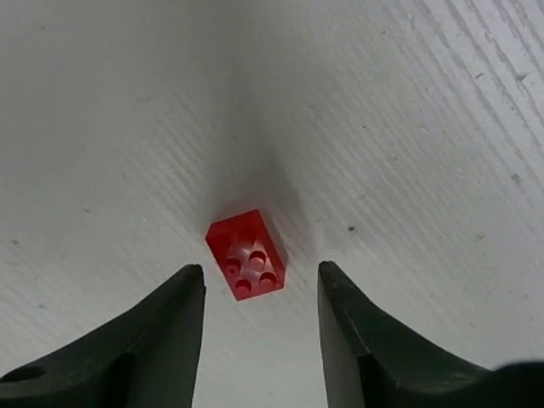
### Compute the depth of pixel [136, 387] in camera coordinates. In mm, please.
80 mm

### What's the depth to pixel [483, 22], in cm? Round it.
13 cm

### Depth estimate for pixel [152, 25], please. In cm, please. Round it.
13 cm

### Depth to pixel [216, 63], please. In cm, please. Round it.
14 cm

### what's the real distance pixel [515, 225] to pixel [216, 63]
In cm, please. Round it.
10 cm

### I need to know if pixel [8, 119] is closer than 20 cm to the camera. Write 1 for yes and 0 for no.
1

